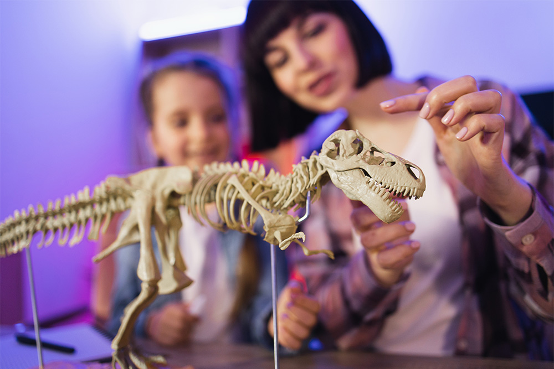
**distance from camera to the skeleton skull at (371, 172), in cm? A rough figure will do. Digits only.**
45

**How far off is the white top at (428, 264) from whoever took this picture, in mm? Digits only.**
717

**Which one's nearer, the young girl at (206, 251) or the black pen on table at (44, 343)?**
black pen on table

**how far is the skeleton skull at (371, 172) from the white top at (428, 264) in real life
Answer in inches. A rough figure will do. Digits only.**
13

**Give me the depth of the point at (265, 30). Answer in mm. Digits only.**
724

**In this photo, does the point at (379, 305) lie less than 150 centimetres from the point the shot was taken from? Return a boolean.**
True

